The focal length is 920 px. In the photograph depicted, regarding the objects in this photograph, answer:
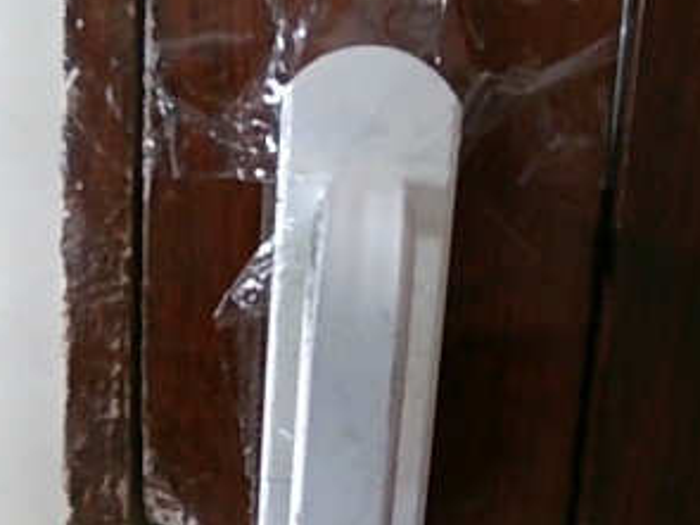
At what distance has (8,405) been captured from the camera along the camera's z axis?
18.0 cm

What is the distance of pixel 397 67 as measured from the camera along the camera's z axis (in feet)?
0.498

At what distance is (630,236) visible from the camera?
159 millimetres

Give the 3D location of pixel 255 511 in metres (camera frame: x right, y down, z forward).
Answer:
(-0.018, 0.047, 0.174)

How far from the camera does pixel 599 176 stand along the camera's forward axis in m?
0.157

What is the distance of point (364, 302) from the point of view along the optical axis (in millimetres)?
131

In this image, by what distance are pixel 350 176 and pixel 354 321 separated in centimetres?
3.2

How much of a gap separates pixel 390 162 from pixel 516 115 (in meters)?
0.023

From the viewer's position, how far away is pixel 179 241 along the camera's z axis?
16.4 cm

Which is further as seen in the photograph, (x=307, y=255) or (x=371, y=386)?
(x=307, y=255)

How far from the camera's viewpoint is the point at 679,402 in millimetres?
165

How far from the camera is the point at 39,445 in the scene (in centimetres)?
18.1

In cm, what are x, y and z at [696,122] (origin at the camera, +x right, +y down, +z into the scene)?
(5.9, -2.4, 15.4)

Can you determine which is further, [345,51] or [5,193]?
[5,193]

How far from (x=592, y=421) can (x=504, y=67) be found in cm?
6.6

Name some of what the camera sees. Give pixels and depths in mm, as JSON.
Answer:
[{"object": "white bar handle", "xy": [354, 407], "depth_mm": 132}]

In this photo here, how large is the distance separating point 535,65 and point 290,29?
1.63 inches
